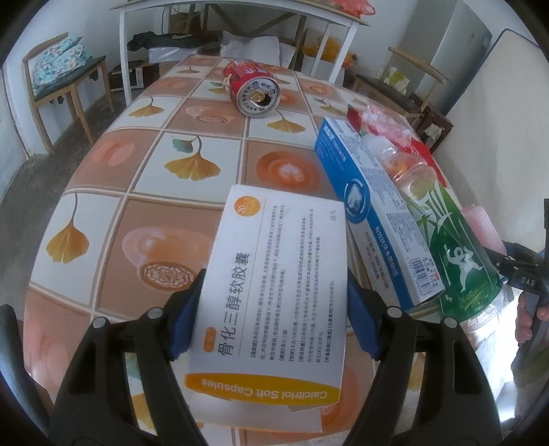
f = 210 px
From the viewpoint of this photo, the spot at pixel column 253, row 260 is 10 cm away.
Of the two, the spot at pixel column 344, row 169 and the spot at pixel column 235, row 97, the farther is the spot at pixel column 235, row 97.
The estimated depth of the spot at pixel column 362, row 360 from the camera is 12 cm.
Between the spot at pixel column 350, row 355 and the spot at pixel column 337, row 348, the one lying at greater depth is the spot at pixel column 350, row 355.
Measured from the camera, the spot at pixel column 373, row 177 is 16 cm away.
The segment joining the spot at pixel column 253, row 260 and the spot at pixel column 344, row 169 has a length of 13 cm.
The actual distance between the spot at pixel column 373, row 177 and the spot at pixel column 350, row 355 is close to 14 cm.
